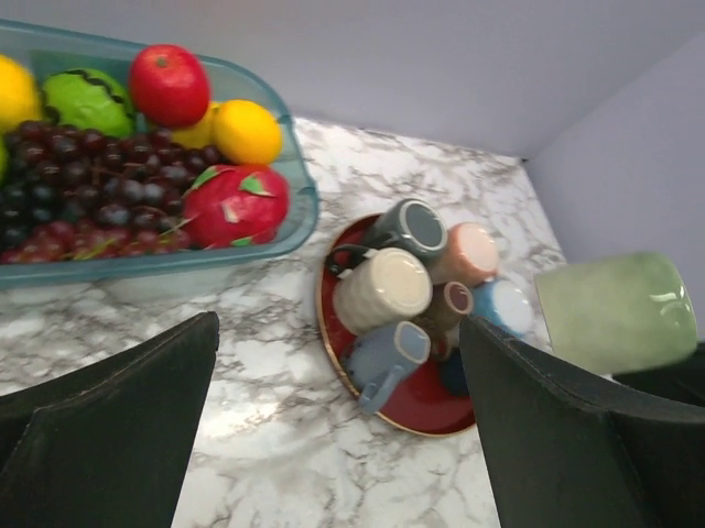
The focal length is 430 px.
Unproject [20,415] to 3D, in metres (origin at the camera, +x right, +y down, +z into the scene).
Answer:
(-0.051, 0.022, 0.065)

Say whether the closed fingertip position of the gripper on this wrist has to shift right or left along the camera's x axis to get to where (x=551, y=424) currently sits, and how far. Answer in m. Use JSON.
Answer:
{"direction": "right", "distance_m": 0.044}

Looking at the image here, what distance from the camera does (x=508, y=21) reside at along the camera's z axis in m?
0.580

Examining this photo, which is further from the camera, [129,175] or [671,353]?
[129,175]

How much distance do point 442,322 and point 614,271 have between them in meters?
0.234

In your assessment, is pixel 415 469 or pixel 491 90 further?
pixel 491 90

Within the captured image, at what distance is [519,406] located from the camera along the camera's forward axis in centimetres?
9.7

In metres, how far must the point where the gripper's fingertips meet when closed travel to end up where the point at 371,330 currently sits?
0.358

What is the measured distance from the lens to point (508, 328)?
53.3 cm

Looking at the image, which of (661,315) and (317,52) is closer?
(661,315)

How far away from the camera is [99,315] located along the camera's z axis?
0.392m

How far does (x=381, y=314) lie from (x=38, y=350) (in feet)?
1.038

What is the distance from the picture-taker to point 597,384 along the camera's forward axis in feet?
0.280

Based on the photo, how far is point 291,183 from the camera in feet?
1.601

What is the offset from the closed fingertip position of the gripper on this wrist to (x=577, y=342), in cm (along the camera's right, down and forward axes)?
(16.5, 3.4, 15.7)

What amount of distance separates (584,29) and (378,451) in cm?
66.0

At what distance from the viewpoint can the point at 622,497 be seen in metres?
0.062

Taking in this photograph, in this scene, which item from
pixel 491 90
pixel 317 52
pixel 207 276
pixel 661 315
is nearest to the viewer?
pixel 661 315

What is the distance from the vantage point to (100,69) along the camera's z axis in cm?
41.9

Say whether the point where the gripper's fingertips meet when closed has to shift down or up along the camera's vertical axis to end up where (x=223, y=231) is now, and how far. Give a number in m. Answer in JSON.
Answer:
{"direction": "up", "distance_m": 0.055}

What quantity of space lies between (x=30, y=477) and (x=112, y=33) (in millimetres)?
518

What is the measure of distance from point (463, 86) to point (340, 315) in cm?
42.6

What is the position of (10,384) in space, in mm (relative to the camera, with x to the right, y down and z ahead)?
(-275, 92, 340)

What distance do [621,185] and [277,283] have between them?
27.37 inches

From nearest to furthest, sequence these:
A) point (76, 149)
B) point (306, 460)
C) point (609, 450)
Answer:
1. point (609, 450)
2. point (76, 149)
3. point (306, 460)

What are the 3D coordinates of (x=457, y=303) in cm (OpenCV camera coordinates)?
(12.0, 4.0, 50.8)

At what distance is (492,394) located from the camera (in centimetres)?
11.5
